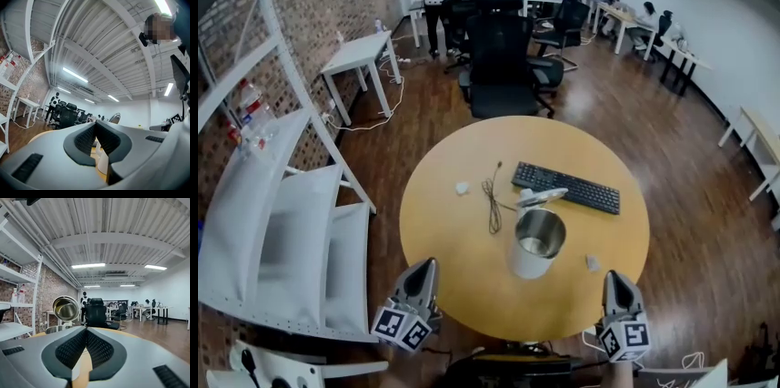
What's the distance from my viewpoint to the lid at (65,309)? A rough figure will do.

about 28 cm

What's the distance from my viewpoint to the spot at pixel (144,316)? A rough figure will do.

about 393 cm

What's the distance from my viewpoint to the spot at pixel (81,251)? A rough figure will do.

about 227 cm

What's the distance from my viewpoint to the spot at pixel (105,275)? A rough figure will do.

about 380 cm

What's the distance from my viewpoint to the spot at pixel (117,318)? A rough figure will do.

about 230 cm

What's the distance from my viewpoint to the spot at pixel (59,295)? A rough figure will do.

about 294 cm

Measure how far the lid at (65,309) and the spot at pixel (126,298) are from each other. A rough figure will do.

about 497 cm

What is the depth value of the spot at pixel (126,298)? A rough figure will do.

about 469 cm

